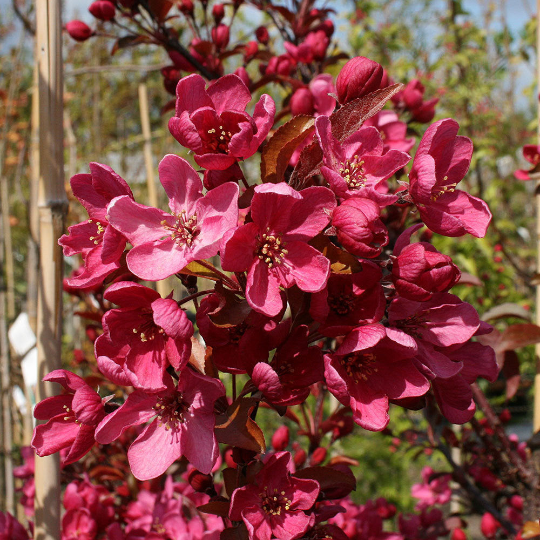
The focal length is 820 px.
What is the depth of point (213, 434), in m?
0.253
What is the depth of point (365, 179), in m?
0.268
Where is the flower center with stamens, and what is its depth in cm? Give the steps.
Pixel: (183, 228)
Opposite edges: (163, 219), (194, 237)
Span in the image = √((194 − 163)² + (237 − 219)²) = 36 px
True span ≈ 1.1 cm
Depth = focal length × true span ÷ span in the image = 820 × 1.1 ÷ 36 = 25.1 cm
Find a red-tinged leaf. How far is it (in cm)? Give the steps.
Pixel: (341, 130)
Opposite edges: (289, 182), (399, 83)
Span in the image = √((399 − 289)² + (182 − 83)²) = 148 px
True span ≈ 4.7 cm
Depth = focal length × true span ÷ span in the image = 820 × 4.7 ÷ 148 = 26.0 cm
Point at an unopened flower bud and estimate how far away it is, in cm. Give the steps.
Pixel: (358, 79)
Opposite edges: (337, 95), (378, 63)
Span in the image = √((378 − 337)² + (95 − 63)²) = 52 px
True span ≈ 1.7 cm
Depth = focal length × true span ÷ span in the image = 820 × 1.7 ÷ 52 = 26.8 cm
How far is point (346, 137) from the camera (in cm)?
26.5
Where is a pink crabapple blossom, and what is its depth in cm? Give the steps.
Pixel: (280, 244)
Opposite edges: (253, 308), (307, 188)
Span in the image = √((307 − 253)² + (308 − 188)²) = 132 px
True span ≈ 4.0 cm
Depth = focal length × true span ÷ span in the image = 820 × 4.0 ÷ 132 = 24.8 cm
